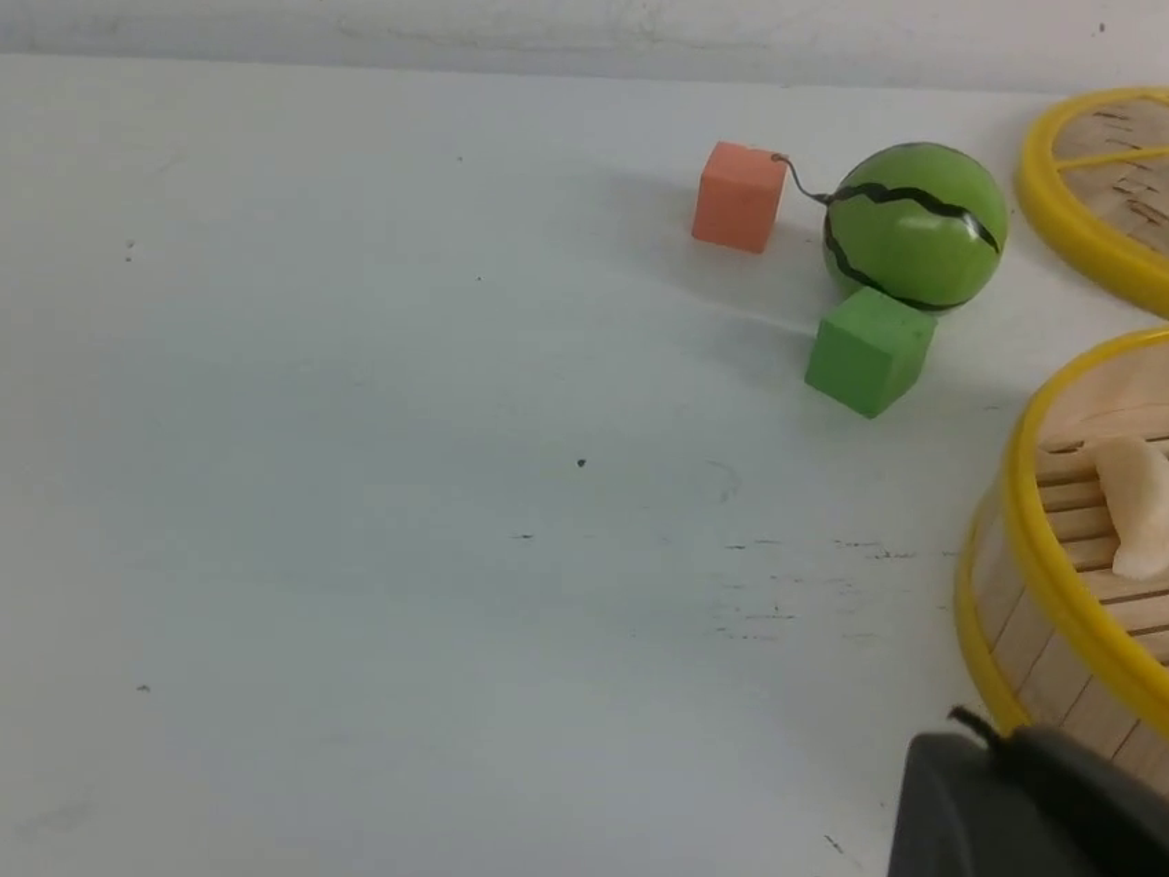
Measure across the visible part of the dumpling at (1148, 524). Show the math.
Real size: about 5.0 cm
Edge pixels: (1131, 436), (1158, 573)
Apparent size = sqrt((1158 - 1131)^2 + (573 - 436)^2) = 140 px
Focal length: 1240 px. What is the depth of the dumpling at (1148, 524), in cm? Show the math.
Distance = focal length * real size / apparent size = 1240 * 5.0 / 140 = 44.3 cm
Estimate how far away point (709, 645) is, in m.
0.43
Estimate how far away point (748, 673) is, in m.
0.42
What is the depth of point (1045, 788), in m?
0.10
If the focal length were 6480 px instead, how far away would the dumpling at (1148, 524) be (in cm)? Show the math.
Distance = focal length * real size / apparent size = 6480 * 5.0 / 140 = 231.4 cm
